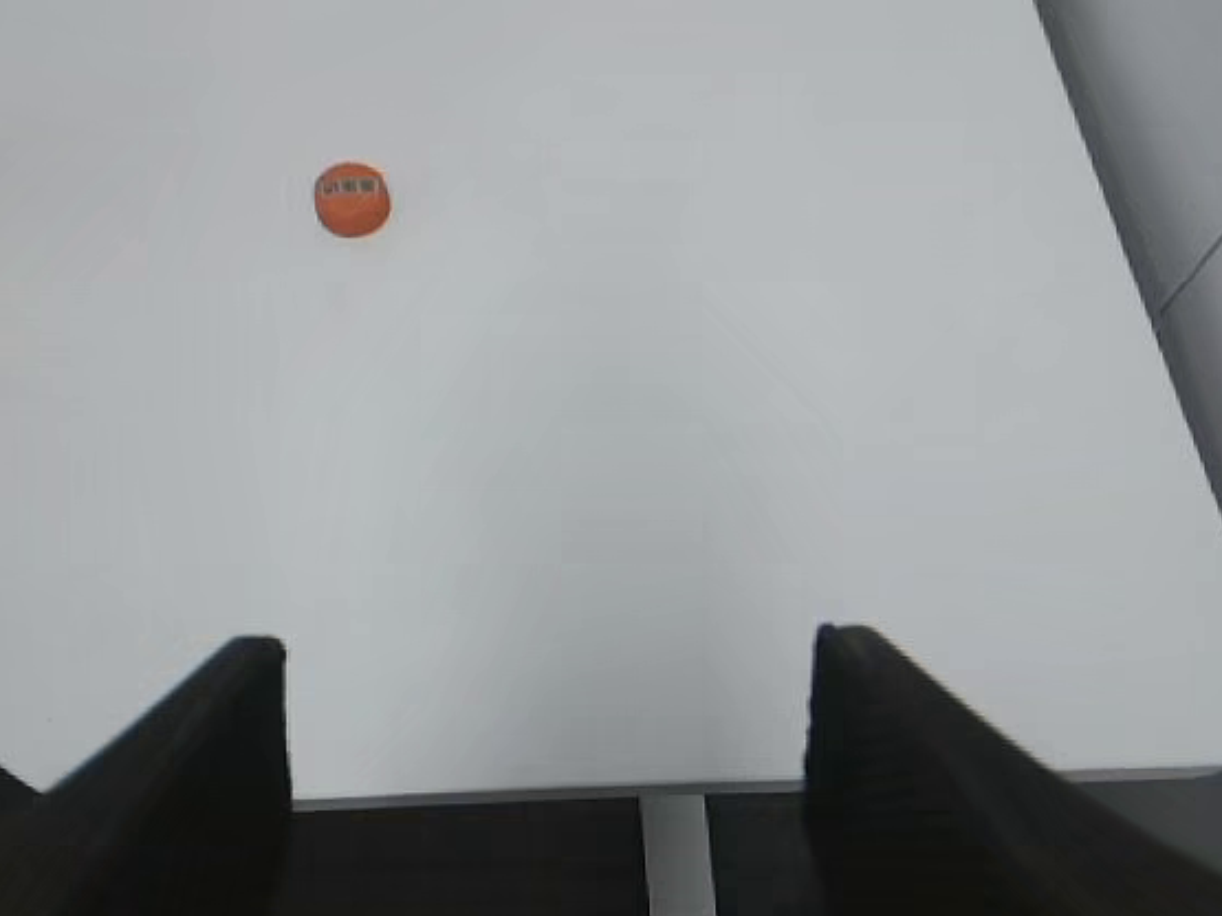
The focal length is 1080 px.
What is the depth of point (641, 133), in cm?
47.1
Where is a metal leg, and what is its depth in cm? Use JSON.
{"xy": [677, 879], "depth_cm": 97.5}
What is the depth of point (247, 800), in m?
0.103
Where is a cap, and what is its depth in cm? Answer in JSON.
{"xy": [353, 197], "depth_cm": 43.6}
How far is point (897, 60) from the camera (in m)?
0.497
